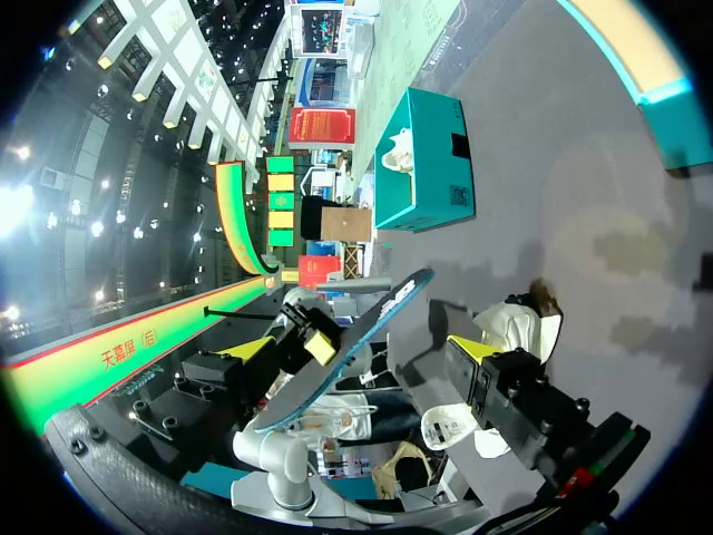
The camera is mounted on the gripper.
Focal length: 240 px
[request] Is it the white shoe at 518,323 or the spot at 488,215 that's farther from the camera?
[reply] The spot at 488,215.
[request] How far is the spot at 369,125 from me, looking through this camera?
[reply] 5.13 meters.
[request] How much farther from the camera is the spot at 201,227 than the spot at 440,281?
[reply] 5.67 meters.
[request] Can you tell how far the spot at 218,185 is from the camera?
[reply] 6.36 meters.
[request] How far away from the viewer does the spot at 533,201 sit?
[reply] 0.29 meters.
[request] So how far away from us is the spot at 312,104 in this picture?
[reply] 6.74 meters.
